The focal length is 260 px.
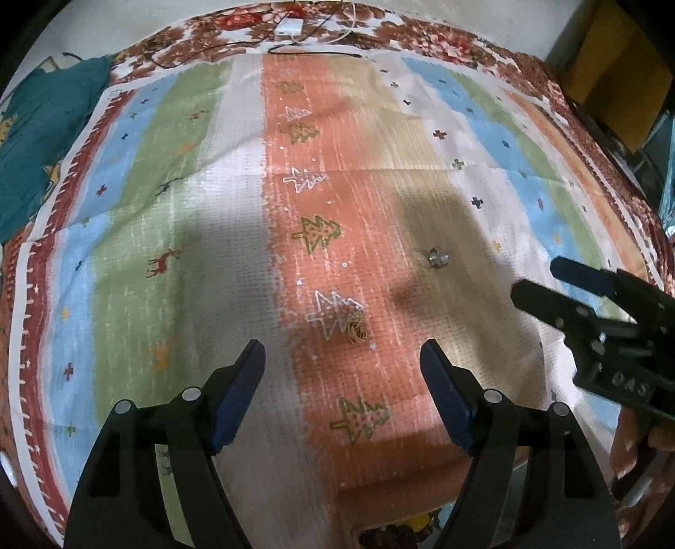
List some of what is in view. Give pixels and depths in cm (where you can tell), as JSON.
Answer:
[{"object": "striped cloth", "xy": [168, 253], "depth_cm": 19.0}, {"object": "small silver ring", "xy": [436, 256]}]

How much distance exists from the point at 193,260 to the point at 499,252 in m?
0.296

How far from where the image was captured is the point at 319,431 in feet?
0.507

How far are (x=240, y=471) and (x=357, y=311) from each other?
0.484 ft

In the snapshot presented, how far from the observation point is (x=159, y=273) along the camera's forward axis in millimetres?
182

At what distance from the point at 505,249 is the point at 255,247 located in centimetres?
25.2

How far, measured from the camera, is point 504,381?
0.183m

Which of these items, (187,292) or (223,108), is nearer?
(187,292)

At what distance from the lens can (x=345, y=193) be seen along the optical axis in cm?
23.7

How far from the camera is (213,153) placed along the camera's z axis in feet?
0.775

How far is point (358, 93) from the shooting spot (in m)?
0.325

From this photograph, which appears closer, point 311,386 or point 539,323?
point 311,386

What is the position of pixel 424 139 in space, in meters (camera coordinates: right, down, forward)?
(0.107, -0.182, 0.291)

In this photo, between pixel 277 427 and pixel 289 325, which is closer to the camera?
pixel 277 427

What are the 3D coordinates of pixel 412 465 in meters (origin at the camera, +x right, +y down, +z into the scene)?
(0.053, 0.139, 0.152)

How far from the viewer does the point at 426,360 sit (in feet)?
0.350

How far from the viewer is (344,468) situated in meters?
0.146

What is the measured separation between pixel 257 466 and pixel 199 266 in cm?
16.0
